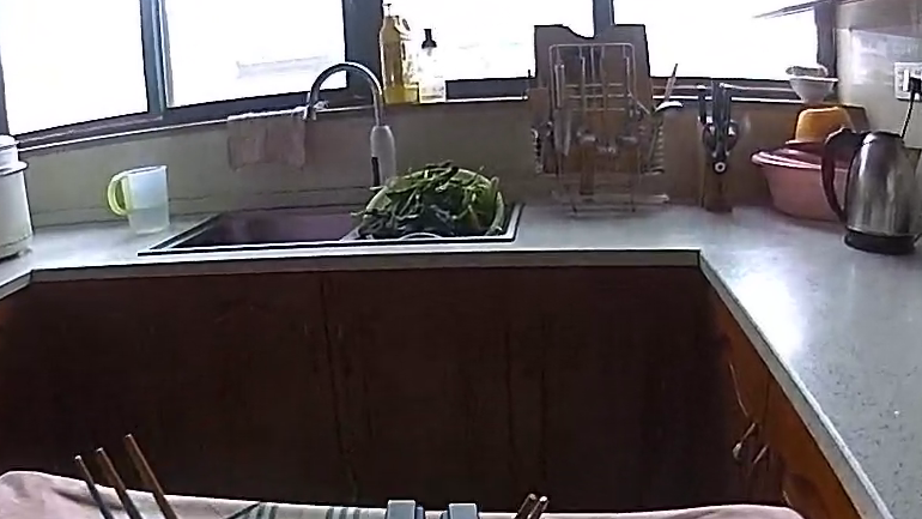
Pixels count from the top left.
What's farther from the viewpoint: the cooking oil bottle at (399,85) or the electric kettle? Probably the cooking oil bottle.
